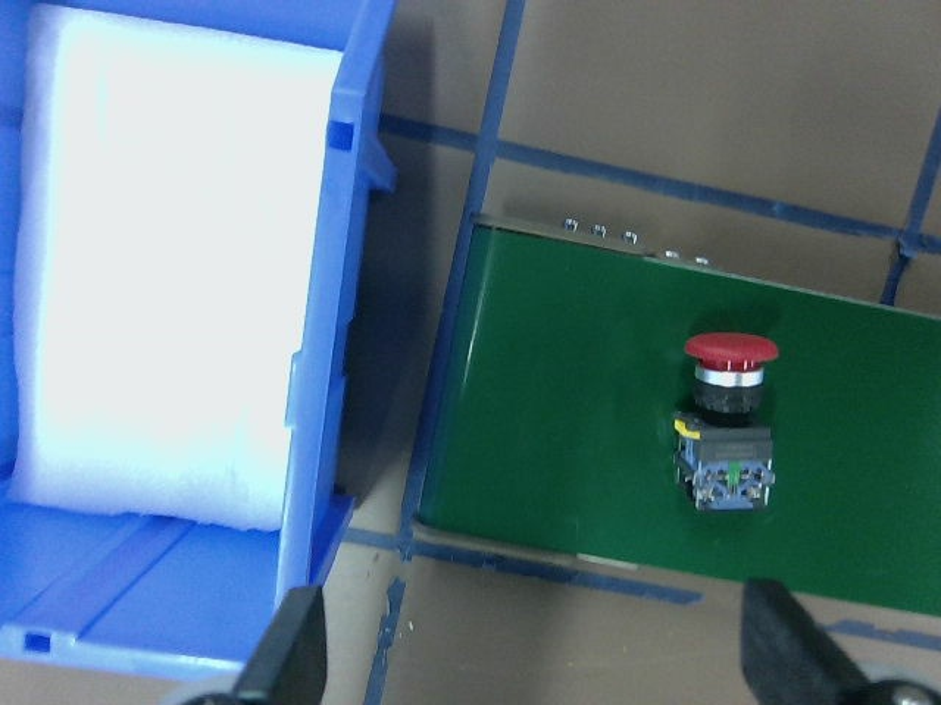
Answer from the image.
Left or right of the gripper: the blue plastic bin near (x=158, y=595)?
left

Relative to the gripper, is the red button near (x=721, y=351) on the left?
no

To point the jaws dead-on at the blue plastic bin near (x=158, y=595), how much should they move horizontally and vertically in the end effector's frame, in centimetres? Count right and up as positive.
-15.6, -6.7

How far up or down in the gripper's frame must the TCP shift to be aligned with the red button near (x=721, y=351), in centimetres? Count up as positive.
4.2

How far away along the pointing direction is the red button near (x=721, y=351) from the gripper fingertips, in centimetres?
15.3

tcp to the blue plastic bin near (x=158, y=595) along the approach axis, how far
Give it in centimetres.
13.9

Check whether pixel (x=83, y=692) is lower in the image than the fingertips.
yes

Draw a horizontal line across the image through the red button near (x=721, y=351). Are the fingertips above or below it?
below

